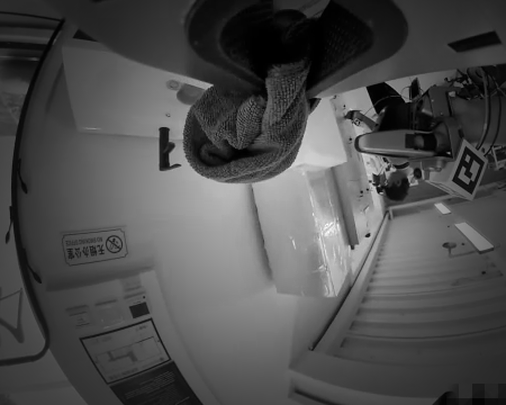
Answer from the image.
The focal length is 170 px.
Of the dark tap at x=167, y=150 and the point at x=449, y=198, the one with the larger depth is the point at x=449, y=198.
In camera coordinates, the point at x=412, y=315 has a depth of 108.3 centimetres.
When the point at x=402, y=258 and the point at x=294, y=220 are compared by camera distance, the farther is the point at x=402, y=258.
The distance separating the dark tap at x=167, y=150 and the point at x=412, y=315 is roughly 233.7 centimetres.
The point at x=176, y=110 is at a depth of 55.1 centimetres.
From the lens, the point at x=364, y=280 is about 179.8 centimetres away.
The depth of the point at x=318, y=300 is 129.6 centimetres.
